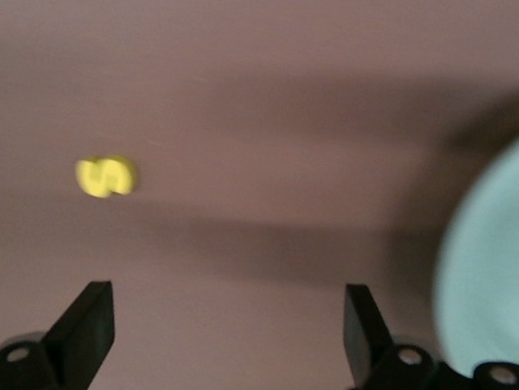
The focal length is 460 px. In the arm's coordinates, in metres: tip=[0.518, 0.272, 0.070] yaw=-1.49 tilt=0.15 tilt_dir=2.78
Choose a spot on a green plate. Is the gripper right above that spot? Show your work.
Green plate: pixel (508, 240)
Going straight down, the gripper lands at: (249, 211)
Offset right in the image: about 0.129 m
Offset up in the image: about -0.010 m
Image right, in the arm's axes = (cos(yaw), sin(yaw)) = (cos(-1.49), sin(-1.49)) = (0.081, -0.997)
Image up, in the arm's axes = (-sin(yaw), cos(yaw)) = (0.997, 0.081)
Move = offset right * image right + offset up * image up = 0.129 * (0.081, -0.997) + (-0.010) * (0.997, 0.081) = (0.000, -0.129) m
Goal = tip + move = (0.518, 0.272) + (0.000, -0.129) = (0.518, 0.143) m
Length of the move = sqrt(0.000^2 + (-0.129)^2) = 0.129 m
Lined up (within 0.02 m)? 0.129 >= 0.02, so no
